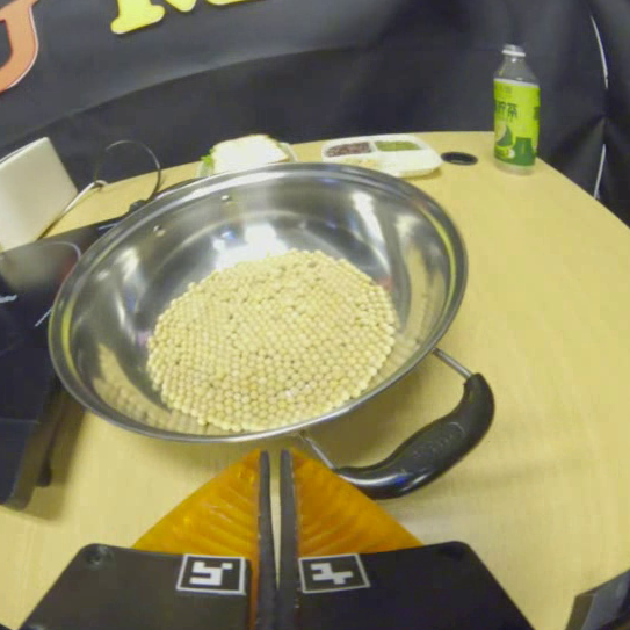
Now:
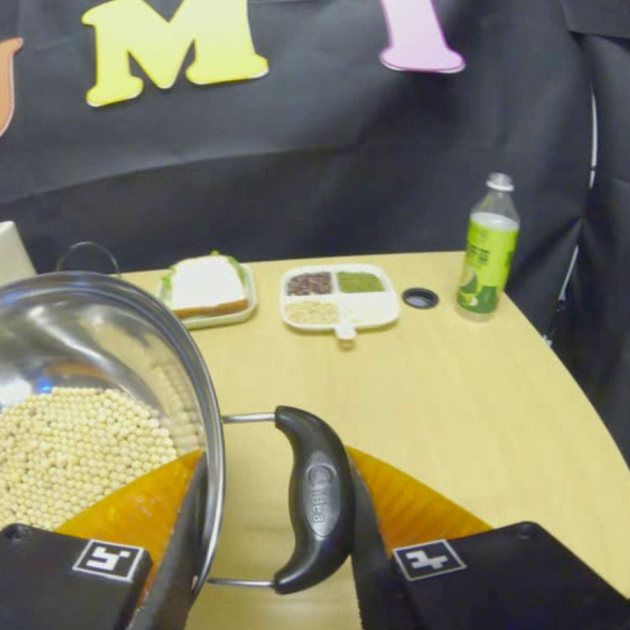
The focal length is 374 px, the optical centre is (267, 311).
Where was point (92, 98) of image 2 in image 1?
[116, 26]
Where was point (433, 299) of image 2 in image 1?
[472, 160]
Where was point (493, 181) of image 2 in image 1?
[507, 49]
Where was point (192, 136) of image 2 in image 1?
[218, 46]
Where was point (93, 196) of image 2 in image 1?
[126, 111]
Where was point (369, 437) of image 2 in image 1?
hidden
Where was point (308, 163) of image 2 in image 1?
[333, 61]
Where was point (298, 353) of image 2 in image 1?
hidden
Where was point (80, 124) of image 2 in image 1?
[105, 52]
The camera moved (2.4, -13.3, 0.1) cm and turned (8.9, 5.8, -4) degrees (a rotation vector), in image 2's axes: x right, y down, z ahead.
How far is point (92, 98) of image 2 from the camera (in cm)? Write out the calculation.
Same point in image 1: (116, 26)
Lens distortion: too large to triangulate
Depth by eye ≈ 57.5 cm
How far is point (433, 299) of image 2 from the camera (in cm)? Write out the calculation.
Same point in image 1: (472, 160)
Lens distortion: too large to triangulate
Depth by eye ≈ 49.4 cm
